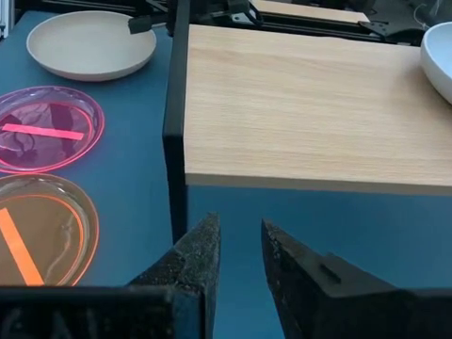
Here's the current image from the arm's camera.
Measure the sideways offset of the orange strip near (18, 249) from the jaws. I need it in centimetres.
18.8 centimetres to the left.

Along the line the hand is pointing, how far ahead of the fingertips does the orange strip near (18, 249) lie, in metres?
~0.144 metres.

